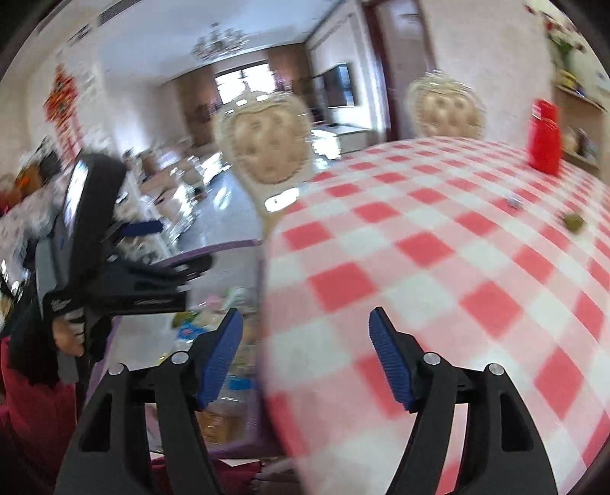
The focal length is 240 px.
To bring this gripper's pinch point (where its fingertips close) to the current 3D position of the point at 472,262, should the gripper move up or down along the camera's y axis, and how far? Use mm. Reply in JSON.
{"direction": "up", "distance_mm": 26}

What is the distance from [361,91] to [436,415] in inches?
131.32

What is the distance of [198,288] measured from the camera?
41.6 cm

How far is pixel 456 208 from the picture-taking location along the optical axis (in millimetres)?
312

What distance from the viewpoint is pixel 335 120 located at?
146.83 inches

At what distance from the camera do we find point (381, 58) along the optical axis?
179.0cm

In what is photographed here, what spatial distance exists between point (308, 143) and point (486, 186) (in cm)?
94.7

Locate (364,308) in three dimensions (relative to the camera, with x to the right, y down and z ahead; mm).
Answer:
(53, 51, 205)

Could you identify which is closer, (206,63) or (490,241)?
(490,241)

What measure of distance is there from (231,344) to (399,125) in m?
2.898

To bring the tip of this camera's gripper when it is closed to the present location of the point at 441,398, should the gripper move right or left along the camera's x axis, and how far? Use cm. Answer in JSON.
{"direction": "right", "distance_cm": 3.9}

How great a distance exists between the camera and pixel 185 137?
13.020ft

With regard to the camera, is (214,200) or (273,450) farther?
(214,200)

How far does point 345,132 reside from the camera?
2790mm

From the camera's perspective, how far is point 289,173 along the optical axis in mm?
1111

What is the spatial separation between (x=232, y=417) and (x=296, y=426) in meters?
0.137

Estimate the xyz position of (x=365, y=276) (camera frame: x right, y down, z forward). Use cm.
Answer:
(6.2, 2.4, 23.9)

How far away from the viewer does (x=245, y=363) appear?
282 millimetres

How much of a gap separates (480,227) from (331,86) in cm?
407.4

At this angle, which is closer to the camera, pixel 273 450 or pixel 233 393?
pixel 273 450

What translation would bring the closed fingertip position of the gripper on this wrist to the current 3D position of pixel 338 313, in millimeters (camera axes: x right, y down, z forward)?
(28, 19, 78)

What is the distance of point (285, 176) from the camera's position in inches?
43.47

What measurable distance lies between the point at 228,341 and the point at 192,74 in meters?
5.559

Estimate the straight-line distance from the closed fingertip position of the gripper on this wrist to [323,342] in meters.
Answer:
0.070

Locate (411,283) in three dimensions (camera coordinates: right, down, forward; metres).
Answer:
(0.104, 0.030, 0.216)

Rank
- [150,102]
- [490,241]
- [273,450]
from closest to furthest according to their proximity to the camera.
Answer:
[273,450] < [490,241] < [150,102]

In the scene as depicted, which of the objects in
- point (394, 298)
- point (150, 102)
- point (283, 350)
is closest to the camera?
point (283, 350)
